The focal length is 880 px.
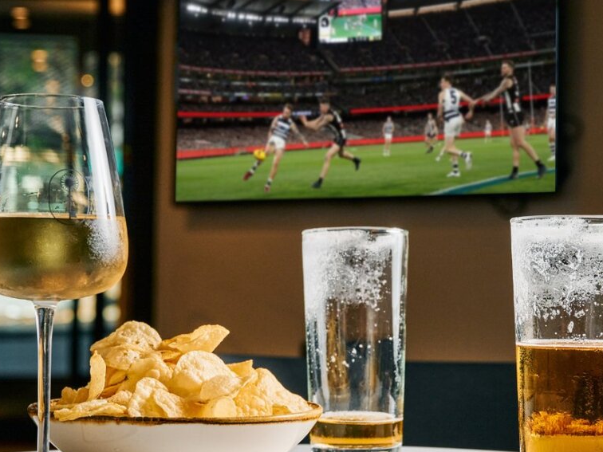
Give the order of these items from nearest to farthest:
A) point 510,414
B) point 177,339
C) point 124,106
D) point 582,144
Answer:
point 177,339 → point 510,414 → point 582,144 → point 124,106

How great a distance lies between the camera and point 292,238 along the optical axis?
10.9ft

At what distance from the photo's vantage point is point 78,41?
156 inches

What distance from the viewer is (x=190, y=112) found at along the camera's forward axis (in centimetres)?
342

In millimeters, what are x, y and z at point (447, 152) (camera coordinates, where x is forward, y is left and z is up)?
(3081, -511, 258)

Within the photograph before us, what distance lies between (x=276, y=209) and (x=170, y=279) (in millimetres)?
528

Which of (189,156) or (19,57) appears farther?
(19,57)

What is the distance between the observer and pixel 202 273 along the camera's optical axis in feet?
11.3

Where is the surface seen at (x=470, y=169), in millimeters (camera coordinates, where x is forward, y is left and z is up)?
(3051, -586, 197)

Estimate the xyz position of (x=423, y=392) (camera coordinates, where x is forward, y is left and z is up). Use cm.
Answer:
(214, -30, -41)

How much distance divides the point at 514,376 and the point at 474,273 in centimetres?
100

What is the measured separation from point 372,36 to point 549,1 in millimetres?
636

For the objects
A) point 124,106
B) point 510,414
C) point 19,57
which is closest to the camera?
point 510,414

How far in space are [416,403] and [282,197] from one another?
1.32m

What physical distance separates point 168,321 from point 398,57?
1352mm

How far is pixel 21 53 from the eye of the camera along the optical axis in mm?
4207

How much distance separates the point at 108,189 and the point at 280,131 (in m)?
2.58

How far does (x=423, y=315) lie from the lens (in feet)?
10.3

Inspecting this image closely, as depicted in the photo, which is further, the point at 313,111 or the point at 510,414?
the point at 313,111

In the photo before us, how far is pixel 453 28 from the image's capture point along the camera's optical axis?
10.1 ft

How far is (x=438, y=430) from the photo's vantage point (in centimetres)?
212

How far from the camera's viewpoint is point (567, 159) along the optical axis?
9.72 ft

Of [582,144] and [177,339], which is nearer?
[177,339]
